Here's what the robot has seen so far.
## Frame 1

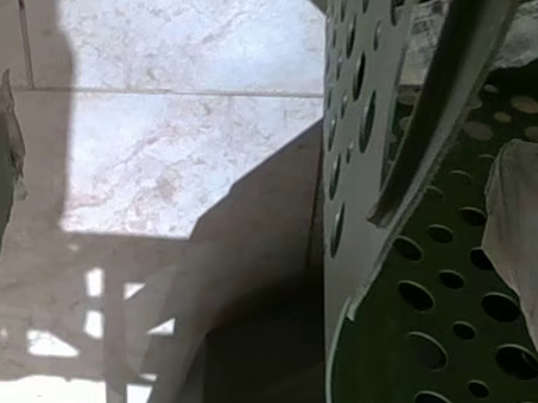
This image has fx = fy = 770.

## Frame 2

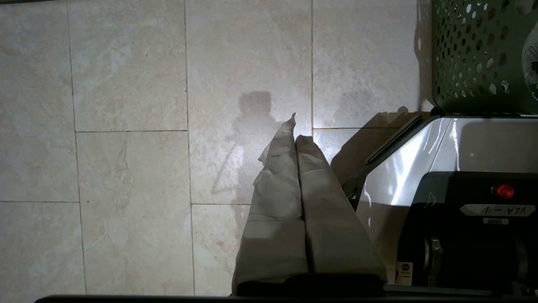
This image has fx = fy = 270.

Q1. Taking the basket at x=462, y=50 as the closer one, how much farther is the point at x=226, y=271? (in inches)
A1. 12.3

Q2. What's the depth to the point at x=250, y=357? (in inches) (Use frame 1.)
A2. 23.1

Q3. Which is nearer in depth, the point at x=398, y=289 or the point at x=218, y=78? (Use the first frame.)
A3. point at x=398, y=289

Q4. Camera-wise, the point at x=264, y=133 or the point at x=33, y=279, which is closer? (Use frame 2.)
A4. point at x=264, y=133

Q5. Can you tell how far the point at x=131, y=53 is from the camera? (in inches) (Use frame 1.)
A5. 21.4

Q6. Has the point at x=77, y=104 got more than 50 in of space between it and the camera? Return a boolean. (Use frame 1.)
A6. false

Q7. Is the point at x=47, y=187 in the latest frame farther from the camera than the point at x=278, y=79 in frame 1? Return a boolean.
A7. true

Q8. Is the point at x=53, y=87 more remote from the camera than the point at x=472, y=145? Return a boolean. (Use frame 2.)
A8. true

